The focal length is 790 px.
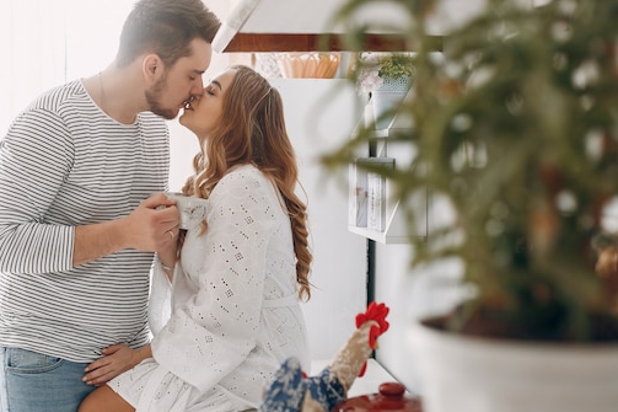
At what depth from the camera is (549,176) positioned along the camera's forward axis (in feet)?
1.26

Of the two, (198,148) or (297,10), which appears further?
(198,148)

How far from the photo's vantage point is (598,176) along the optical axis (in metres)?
0.38

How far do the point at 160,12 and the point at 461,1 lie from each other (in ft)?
3.31

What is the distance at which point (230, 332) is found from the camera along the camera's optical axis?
1744 mm

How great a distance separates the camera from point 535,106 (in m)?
0.37

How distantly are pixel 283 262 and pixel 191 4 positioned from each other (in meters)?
0.68

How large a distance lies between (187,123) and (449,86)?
64.5 inches

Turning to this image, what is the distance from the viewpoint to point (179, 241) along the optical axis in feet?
6.47

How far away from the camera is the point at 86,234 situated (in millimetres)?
1746

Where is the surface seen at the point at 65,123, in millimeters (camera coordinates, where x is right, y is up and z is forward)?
(-558, 189, 1809)

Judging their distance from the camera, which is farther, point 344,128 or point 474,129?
point 344,128

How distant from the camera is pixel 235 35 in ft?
3.60

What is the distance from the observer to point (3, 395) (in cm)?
188

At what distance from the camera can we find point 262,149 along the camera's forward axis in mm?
1952

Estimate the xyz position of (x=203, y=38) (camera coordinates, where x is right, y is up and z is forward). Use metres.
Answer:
(-0.26, 0.42, 1.97)

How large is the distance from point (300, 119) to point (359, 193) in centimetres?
35

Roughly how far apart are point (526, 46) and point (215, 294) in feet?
4.55

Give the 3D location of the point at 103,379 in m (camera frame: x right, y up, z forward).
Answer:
(-0.47, -0.40, 1.82)

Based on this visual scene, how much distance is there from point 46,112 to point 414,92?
1503 millimetres

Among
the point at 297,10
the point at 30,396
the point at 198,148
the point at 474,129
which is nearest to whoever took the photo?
the point at 474,129

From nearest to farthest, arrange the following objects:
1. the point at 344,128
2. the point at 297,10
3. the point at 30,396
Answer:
the point at 297,10, the point at 30,396, the point at 344,128

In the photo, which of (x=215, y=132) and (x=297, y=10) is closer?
(x=297, y=10)
